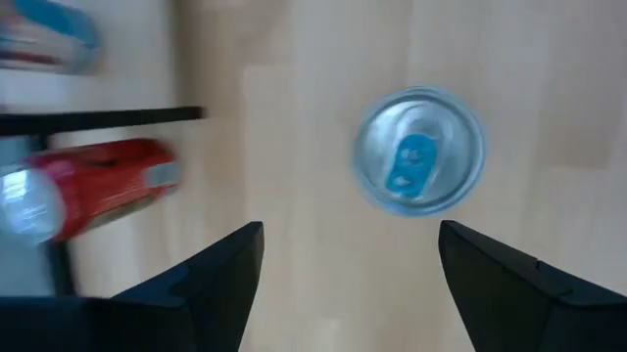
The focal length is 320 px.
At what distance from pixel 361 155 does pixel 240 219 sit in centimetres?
13.6

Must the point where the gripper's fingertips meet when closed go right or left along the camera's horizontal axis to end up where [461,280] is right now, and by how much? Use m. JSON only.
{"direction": "right", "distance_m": 0.031}

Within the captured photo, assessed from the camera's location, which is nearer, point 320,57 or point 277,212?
point 320,57

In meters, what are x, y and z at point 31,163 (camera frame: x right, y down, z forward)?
(-0.192, -0.011, 0.212)

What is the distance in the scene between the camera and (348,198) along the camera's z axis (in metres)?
0.28

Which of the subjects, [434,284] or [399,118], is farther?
[434,284]

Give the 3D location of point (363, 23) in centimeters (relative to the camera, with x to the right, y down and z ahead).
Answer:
(3.7, -12.1, 24.5)

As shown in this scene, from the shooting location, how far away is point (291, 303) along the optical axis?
1.045 feet

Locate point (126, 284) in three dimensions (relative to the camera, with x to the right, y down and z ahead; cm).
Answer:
(-22.7, 12.6, 37.7)

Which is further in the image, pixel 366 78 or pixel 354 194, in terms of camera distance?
pixel 354 194

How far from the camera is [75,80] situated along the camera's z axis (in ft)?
0.91

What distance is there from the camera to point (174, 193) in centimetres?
32.9

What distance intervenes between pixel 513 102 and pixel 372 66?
0.349 feet

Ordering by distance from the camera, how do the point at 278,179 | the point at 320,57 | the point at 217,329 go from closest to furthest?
the point at 217,329, the point at 320,57, the point at 278,179

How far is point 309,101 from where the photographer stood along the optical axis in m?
0.27

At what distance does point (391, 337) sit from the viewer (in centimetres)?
29.6

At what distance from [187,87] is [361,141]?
17.3 cm

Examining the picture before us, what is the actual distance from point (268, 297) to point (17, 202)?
21.8cm

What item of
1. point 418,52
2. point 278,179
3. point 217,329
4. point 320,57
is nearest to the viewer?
point 217,329

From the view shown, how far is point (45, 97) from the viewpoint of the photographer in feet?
0.95

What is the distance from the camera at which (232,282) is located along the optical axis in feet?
0.26

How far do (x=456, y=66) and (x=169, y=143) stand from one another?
268mm

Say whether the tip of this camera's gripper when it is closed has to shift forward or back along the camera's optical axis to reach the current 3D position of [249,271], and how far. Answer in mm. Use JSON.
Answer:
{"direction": "back", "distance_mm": 19}

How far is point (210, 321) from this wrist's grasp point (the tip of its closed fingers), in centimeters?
5.5

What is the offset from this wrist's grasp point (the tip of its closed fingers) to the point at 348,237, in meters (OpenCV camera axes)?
(0.019, 0.033, 0.177)

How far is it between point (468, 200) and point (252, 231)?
0.21 meters

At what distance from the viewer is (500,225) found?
0.25m
